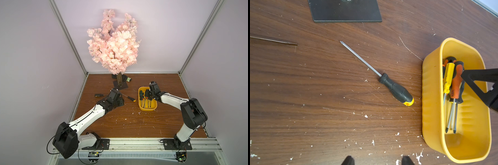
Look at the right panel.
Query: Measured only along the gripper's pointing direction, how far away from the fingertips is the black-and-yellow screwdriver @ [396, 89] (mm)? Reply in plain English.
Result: The axial distance from the jaws to the black-and-yellow screwdriver @ [396, 89] is 151 mm.
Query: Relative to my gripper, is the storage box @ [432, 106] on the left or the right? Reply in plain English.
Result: Aligning the TCP with the storage box @ [432, 106] requires a shift to the right.
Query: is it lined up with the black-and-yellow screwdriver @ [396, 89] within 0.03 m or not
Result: No.
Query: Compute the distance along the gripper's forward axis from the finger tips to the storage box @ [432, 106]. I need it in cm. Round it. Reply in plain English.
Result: Projected onto the approach axis, the distance from the fingertips to the storage box @ [432, 106] comes to 14 cm.
